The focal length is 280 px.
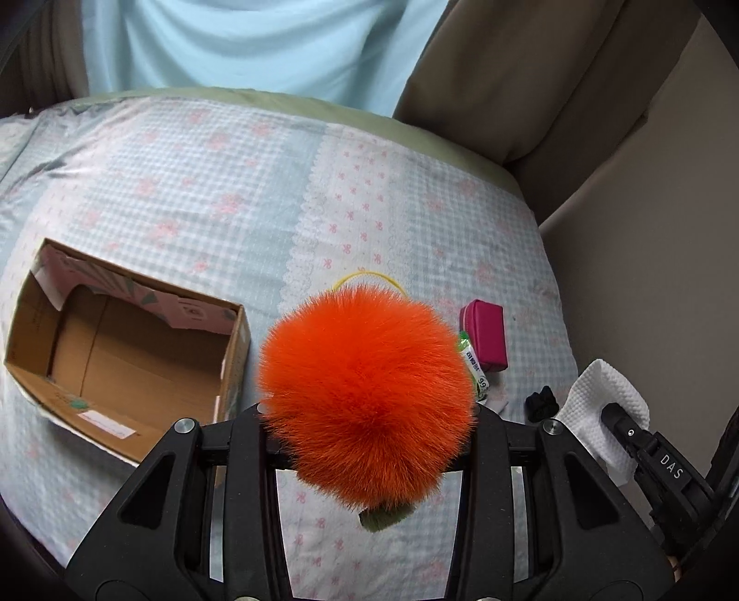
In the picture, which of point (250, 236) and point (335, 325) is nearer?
point (335, 325)

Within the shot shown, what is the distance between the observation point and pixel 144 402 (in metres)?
0.235

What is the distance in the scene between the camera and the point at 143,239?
319 millimetres

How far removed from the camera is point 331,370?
0.246 feet

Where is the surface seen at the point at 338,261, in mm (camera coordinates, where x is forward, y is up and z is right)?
(404, 30, -46)

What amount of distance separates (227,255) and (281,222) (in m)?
0.097

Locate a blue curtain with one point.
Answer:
(244,41)

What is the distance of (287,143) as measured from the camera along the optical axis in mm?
479

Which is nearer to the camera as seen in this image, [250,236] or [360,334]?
[360,334]

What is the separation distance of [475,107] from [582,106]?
1.007 feet

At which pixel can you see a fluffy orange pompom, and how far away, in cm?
(364,388), 7.2 cm

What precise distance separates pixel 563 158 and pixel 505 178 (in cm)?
19.6

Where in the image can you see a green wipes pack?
(475, 370)

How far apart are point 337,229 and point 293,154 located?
184mm

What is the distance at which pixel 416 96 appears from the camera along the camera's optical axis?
609mm

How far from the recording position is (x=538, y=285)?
516mm

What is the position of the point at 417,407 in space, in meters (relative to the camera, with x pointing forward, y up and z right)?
(0.071, -0.033, 0.013)

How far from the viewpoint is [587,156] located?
0.564 meters

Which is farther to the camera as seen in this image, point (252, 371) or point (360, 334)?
point (252, 371)

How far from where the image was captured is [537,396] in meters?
0.368

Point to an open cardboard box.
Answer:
[124,351]
